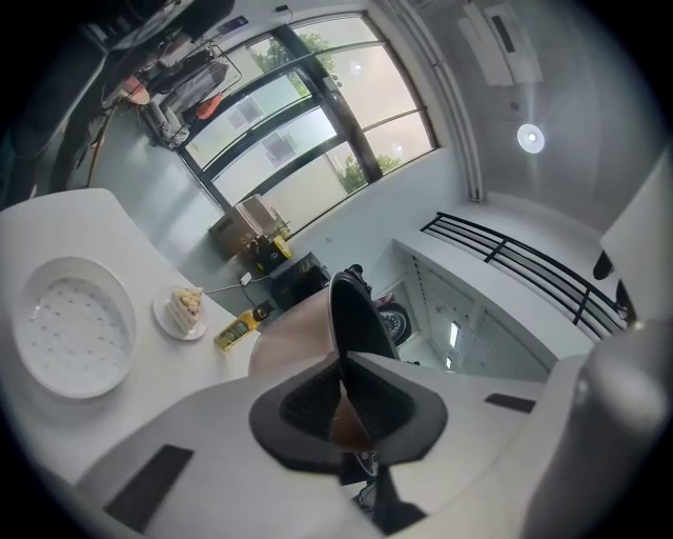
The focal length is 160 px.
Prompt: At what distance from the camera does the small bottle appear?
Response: About 0.38 metres

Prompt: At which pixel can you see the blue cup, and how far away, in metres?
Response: No blue cup in this image

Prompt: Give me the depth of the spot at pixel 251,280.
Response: About 2.03 metres

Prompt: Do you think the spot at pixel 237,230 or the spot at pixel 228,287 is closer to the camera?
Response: The spot at pixel 228,287

